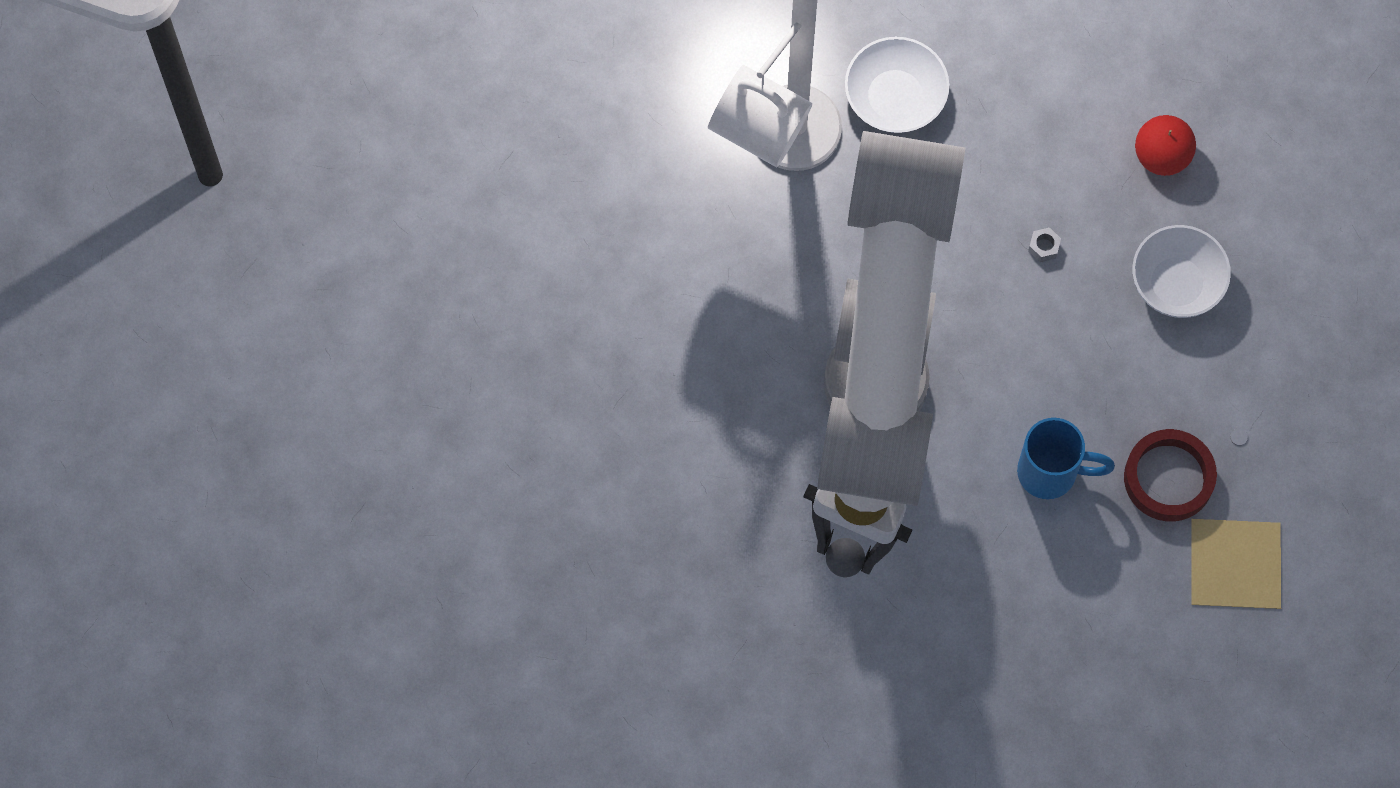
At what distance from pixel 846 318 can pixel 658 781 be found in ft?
1.759

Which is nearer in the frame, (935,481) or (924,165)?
(924,165)

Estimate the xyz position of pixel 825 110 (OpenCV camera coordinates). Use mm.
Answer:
(143, -322, 3909)

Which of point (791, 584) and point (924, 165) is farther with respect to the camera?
point (791, 584)

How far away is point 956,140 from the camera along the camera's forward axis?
3.912 m

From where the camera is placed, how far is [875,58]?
3927 millimetres

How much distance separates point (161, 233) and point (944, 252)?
2.891ft

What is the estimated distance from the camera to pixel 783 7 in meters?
3.965

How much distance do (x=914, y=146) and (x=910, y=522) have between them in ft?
2.413

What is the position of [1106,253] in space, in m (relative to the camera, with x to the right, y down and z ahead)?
(0.457, -0.158, 3.868)

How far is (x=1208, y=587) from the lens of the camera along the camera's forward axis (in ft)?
12.275

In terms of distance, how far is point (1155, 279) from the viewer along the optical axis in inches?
151.74

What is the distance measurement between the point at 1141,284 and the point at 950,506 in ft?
1.098

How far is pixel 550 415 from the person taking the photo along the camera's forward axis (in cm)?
380.5

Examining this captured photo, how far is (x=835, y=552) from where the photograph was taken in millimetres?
3453

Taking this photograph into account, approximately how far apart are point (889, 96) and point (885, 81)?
19 millimetres

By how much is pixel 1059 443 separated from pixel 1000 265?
22.3cm

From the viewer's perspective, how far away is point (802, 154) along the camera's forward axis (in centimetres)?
389.1

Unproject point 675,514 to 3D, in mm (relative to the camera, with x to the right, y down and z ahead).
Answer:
(-27, 132, 3769)

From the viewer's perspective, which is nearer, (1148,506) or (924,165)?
(924,165)

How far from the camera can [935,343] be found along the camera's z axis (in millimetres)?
3833
